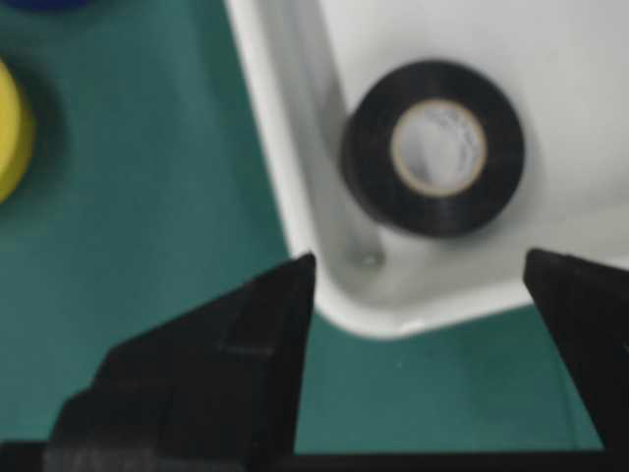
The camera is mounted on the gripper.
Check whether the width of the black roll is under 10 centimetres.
yes
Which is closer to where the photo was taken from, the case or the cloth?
the case
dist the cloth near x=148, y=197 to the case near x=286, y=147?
about 6.9 centimetres
